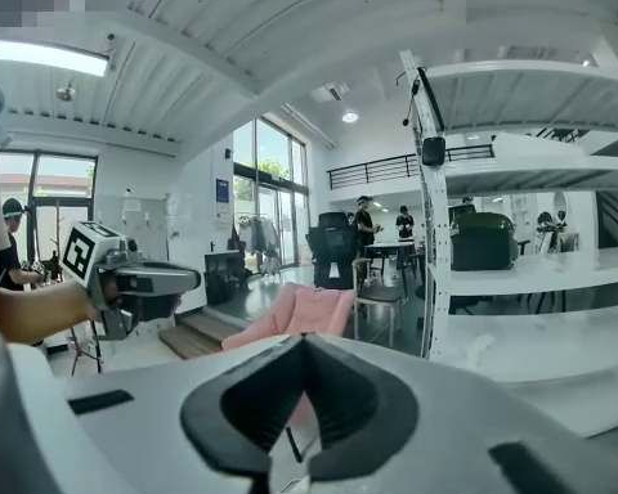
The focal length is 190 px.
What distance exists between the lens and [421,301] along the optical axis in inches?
89.34

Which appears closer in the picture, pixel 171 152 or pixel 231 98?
pixel 231 98

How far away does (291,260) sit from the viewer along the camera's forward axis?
234.27 inches

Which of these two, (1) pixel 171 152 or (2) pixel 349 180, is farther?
(2) pixel 349 180

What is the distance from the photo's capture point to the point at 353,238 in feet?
6.237

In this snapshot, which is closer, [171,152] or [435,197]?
[435,197]

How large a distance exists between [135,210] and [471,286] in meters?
3.089

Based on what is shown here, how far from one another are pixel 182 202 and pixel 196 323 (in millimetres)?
1765

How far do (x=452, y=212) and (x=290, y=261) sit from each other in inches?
188.40

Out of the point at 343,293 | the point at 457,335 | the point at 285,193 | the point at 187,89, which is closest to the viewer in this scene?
the point at 457,335

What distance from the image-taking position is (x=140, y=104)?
58.37 inches

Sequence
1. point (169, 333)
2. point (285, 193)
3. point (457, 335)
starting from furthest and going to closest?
1. point (285, 193)
2. point (169, 333)
3. point (457, 335)

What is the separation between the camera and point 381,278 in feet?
12.261

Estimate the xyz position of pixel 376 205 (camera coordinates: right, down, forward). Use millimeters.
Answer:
(2529, -1546, 6893)

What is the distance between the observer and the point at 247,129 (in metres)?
4.391

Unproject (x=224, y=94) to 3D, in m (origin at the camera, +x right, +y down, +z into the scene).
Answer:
(-0.971, -1.759, 1.742)

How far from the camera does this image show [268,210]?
16.897ft

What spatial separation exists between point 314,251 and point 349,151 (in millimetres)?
6134

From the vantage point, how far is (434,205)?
622 mm

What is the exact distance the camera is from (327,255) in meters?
2.012

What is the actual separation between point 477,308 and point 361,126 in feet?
23.361

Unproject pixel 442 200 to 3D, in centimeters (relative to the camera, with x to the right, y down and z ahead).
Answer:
(47.8, -16.3, 60.3)

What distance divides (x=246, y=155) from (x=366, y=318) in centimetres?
445.0
